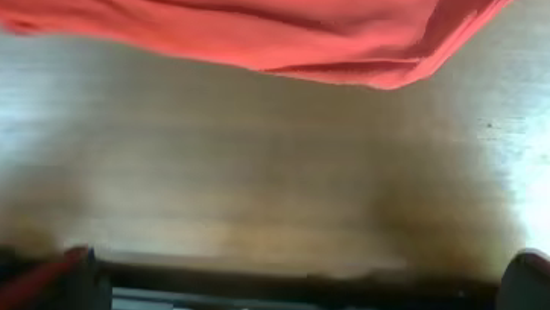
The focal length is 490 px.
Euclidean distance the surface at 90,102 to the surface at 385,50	205 millimeters
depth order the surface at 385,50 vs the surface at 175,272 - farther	The surface at 175,272
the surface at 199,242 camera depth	405 millimeters
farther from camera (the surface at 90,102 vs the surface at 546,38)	The surface at 90,102
